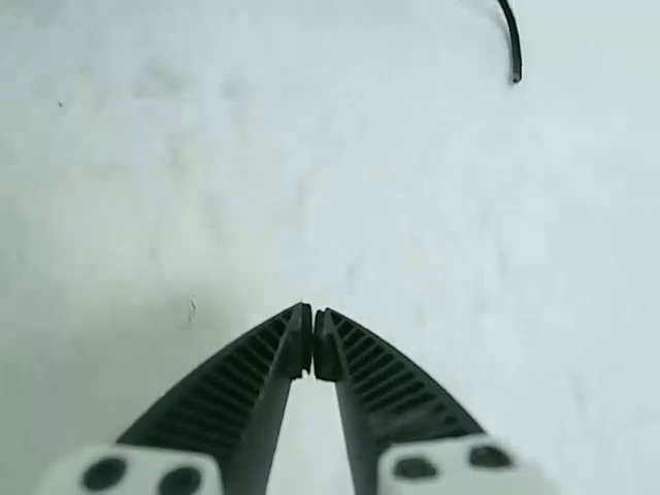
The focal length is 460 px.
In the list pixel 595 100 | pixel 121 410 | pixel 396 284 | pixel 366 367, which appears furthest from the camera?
pixel 595 100

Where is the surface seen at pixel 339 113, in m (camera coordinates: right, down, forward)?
(0.000, -0.071, 0.248)

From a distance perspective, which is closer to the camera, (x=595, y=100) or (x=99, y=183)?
(x=99, y=183)

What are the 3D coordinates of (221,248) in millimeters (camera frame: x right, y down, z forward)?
(-53, 0, 208)

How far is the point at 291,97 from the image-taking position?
24.5 cm

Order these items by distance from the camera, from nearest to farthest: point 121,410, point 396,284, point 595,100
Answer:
point 121,410
point 396,284
point 595,100

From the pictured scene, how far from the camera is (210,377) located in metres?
0.099

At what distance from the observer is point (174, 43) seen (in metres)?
0.244

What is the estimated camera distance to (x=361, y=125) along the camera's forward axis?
247 mm

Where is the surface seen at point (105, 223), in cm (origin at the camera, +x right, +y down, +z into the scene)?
(-10.1, -1.1, 20.1)

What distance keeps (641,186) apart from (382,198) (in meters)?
0.164

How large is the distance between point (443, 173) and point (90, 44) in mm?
191

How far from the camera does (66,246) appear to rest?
19.3cm

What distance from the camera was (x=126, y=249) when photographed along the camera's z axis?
0.198 meters

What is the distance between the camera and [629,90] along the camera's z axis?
31.4 centimetres

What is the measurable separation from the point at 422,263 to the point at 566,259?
3.14 inches

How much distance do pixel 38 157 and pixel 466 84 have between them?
22.8 cm

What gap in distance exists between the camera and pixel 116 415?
0.172m

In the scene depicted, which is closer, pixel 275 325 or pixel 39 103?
pixel 275 325

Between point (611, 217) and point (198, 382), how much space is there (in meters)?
0.249

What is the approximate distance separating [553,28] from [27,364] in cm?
36.1

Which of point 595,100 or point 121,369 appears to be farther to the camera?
point 595,100

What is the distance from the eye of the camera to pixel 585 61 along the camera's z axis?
315mm
